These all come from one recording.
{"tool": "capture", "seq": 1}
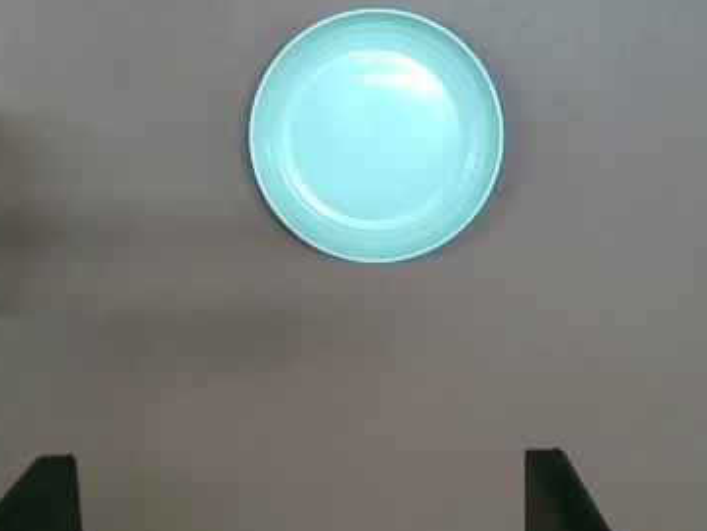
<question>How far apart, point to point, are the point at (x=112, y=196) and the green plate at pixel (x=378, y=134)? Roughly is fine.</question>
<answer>23 cm</answer>
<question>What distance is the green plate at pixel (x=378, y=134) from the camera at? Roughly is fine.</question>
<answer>60 cm</answer>
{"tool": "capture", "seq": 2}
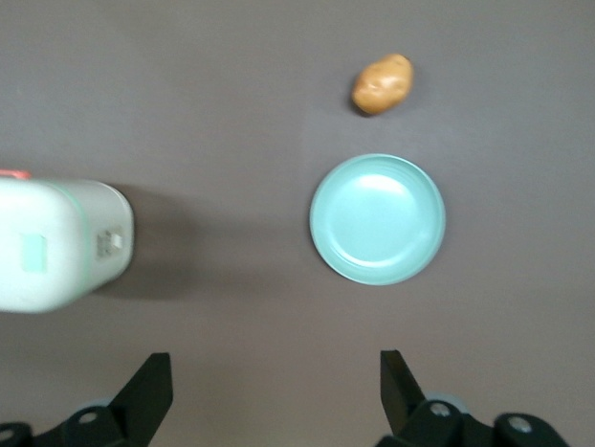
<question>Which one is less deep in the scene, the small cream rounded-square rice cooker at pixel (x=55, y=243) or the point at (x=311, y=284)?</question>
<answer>the small cream rounded-square rice cooker at pixel (x=55, y=243)</answer>
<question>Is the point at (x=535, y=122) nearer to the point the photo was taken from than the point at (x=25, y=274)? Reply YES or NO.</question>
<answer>NO</answer>
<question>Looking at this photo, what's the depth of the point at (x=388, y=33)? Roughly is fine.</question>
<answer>54 cm</answer>
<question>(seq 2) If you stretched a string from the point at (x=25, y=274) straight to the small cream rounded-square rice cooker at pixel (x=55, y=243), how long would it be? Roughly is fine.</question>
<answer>5 cm</answer>
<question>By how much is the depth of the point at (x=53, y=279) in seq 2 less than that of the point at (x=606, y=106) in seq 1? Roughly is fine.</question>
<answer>16 cm</answer>
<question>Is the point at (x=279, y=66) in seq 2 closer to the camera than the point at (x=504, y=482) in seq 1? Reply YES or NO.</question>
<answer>YES</answer>
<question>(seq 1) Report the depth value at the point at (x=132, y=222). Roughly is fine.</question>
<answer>62 cm</answer>
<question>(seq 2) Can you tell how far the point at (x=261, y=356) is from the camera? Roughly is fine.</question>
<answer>62 cm</answer>
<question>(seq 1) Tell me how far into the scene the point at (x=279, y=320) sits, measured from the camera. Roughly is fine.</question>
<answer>64 cm</answer>
